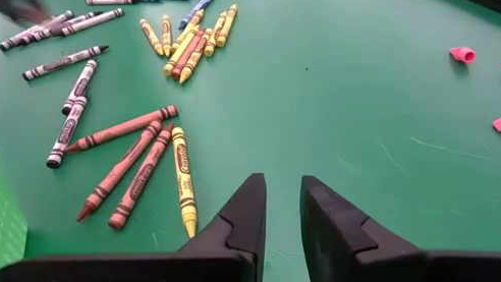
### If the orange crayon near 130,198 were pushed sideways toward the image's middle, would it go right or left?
right

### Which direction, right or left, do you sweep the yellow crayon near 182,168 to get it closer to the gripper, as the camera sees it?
right

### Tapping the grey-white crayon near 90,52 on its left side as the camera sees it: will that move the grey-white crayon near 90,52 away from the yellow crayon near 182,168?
no

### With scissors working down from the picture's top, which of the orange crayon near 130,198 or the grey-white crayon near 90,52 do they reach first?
the grey-white crayon

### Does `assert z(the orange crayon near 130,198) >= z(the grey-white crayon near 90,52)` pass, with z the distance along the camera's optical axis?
no

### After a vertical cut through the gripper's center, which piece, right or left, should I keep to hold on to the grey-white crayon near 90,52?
left

